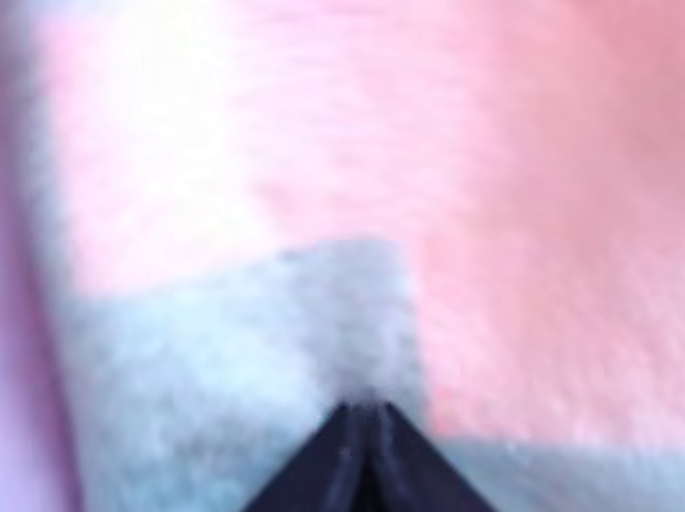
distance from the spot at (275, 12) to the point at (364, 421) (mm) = 51
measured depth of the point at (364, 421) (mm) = 126
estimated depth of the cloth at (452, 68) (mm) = 127
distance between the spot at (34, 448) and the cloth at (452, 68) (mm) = 67
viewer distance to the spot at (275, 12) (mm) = 121
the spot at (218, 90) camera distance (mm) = 119
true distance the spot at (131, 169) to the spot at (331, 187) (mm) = 24
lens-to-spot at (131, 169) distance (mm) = 115
